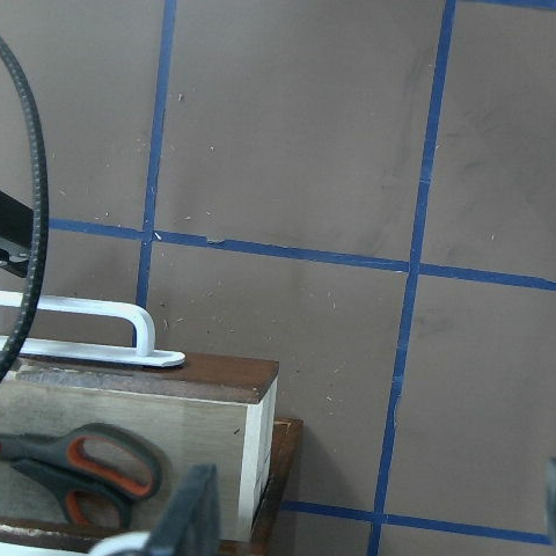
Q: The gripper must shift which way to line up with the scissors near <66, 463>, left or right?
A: left
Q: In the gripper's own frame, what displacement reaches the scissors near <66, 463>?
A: 6.9 in to the left, 2.7 in down and 5.9 in forward.
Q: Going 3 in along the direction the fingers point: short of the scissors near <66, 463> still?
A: Yes.
